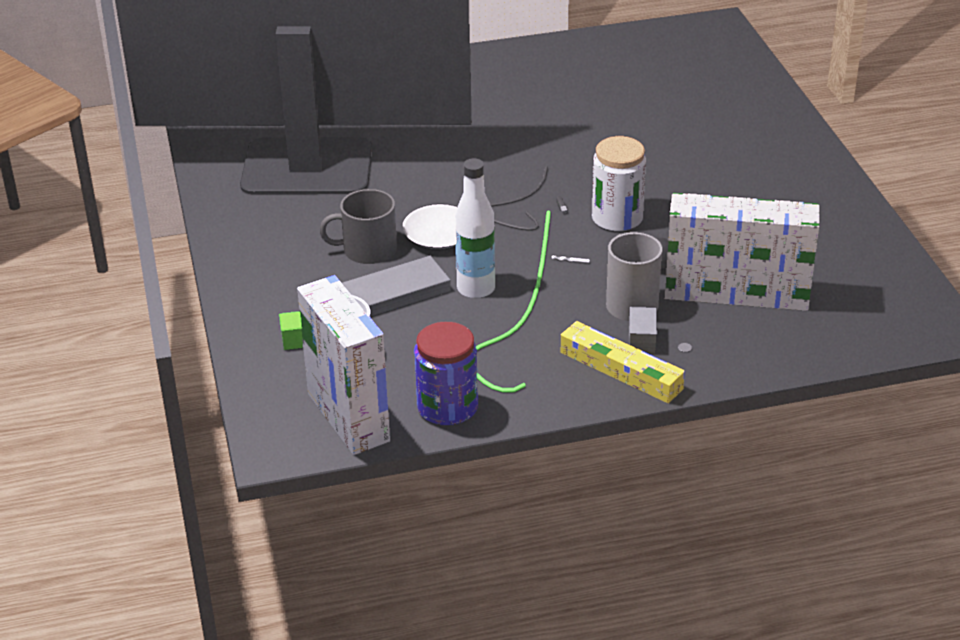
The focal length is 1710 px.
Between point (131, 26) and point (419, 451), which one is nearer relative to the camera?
point (419, 451)

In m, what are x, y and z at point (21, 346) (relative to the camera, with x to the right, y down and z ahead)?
(-1.034, 0.060, 3.861)

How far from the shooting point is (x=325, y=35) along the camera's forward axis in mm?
2828

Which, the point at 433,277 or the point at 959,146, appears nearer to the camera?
the point at 433,277

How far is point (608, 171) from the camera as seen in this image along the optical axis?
275.7 centimetres

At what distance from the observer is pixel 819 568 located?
10.801 ft

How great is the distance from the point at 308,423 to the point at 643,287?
1.809ft

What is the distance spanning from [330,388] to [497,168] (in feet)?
2.36

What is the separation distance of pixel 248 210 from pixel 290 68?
0.25 m

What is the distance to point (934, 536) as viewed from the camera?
3.35m

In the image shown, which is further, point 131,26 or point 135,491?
point 135,491

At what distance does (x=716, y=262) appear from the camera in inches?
103.38

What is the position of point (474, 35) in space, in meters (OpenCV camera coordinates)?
(-0.015, -0.772, 4.646)

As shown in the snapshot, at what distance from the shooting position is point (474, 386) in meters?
2.44

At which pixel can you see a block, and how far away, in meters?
(291, 330), 2.578 meters

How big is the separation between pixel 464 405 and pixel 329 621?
921 mm

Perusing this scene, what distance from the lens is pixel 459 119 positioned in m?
2.92

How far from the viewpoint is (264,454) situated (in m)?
2.42
